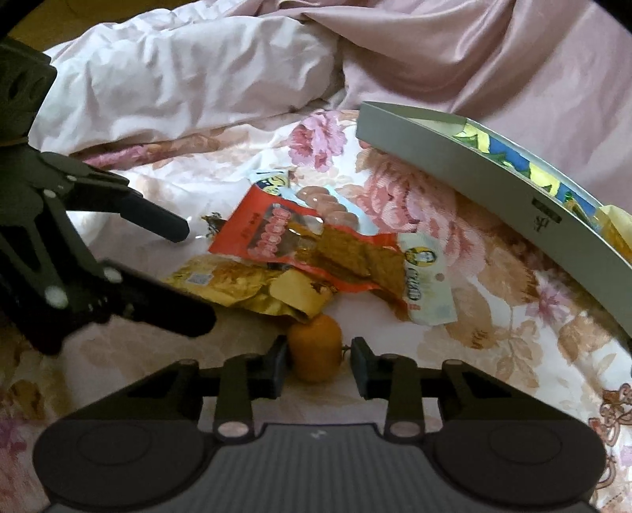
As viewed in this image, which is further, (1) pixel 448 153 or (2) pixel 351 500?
(1) pixel 448 153

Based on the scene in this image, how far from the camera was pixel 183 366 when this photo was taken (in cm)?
8.4

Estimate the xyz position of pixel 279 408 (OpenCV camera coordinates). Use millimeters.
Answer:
(-20, 68, 136)

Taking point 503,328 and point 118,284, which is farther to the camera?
point 503,328

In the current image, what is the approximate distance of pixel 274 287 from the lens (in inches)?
6.16

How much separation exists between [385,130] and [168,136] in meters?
0.254

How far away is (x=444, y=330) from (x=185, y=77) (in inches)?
14.96

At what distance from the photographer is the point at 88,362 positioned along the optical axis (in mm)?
120

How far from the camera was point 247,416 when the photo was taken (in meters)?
0.060

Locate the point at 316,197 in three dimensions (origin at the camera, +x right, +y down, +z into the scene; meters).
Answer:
(-0.003, -0.068, 0.254)

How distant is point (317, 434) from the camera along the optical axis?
5.2cm

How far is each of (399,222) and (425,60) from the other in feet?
0.968

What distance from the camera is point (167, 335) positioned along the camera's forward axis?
0.496 feet

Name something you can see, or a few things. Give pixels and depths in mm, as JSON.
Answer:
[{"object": "grey box", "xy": [474, 178], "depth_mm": 179}, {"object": "white packet", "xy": [424, 280], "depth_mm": 211}, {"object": "small orange sausage-shaped snack", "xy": [316, 349], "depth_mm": 135}, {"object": "red packet", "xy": [300, 240], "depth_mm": 186}, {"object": "yellow packet", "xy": [241, 286], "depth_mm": 159}]

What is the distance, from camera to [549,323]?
17.3cm

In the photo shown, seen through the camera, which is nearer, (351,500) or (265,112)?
(351,500)

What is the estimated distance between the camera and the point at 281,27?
29.9 cm

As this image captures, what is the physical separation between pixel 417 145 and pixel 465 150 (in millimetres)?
43
